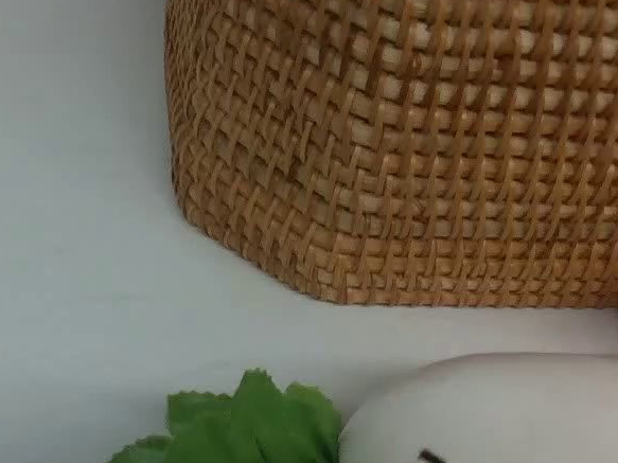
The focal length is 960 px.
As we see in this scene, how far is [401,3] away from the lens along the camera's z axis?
0.745ft

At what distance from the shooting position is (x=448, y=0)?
0.228 meters

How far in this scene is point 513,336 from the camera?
291 millimetres

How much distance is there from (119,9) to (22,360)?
192 mm

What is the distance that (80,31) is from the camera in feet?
1.231

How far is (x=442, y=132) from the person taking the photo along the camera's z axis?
0.822 ft

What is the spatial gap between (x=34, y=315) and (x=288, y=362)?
2.86 inches

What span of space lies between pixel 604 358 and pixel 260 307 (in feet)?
0.317

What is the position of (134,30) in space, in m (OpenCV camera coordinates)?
(-0.070, -0.080, 0.382)

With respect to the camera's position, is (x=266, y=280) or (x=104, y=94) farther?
(x=104, y=94)

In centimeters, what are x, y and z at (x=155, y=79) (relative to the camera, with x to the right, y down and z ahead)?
(-5.7, -5.7, 35.9)

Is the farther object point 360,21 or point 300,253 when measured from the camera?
point 300,253

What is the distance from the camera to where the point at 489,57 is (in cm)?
23.8

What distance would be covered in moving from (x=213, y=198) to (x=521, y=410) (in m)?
0.119

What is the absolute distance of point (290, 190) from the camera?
26.6 cm

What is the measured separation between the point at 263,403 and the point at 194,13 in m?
0.127

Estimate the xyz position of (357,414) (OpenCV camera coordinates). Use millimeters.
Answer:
(11, 40, 211)

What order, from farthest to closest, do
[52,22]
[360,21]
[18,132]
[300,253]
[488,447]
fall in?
[52,22], [18,132], [300,253], [360,21], [488,447]

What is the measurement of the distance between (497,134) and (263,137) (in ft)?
0.200

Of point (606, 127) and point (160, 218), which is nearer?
point (606, 127)

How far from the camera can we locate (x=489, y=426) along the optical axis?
0.660ft

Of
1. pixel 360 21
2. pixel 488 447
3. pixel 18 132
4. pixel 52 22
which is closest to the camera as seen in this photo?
pixel 488 447

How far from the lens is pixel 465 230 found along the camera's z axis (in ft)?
0.897
